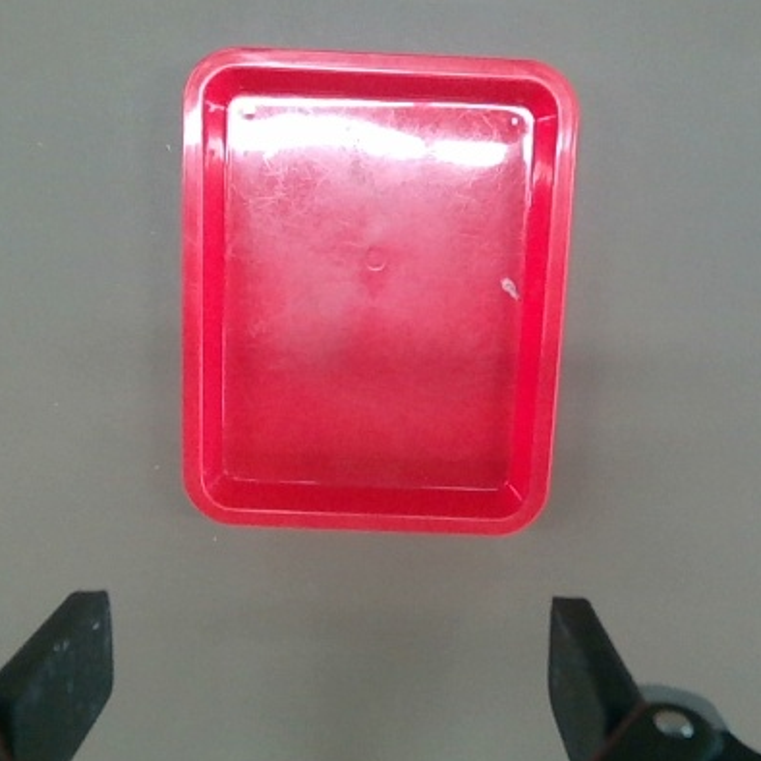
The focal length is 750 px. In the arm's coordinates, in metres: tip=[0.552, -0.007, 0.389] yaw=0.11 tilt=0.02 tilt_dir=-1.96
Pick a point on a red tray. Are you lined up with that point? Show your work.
Red tray: pixel (379, 197)
Spot straight below the gripper: (372, 352)
Error right in the image ≈ 0.006 m
Error up in the image ≈ 0.111 m
Image right, in the arm's axes = (cos(yaw), sin(yaw)) = (cos(0.11), sin(0.11)) = (0.994, 0.110)
Image up, in the arm's axes = (-sin(yaw), cos(yaw)) = (-0.110, 0.994)
Move = error right × image right + error up × image up = 0.006 × (0.994, 0.110) + 0.111 × (-0.110, 0.994) = (-0.006, 0.111) m
Goal = tip + move = (0.552, -0.007) + (-0.006, 0.111) = (0.546, 0.104) m
Distance to move = √((-0.006)² + 0.111²) = 0.111 m
Lined up (within 0.02 m)? 0.111 ≥ 0.02, so no
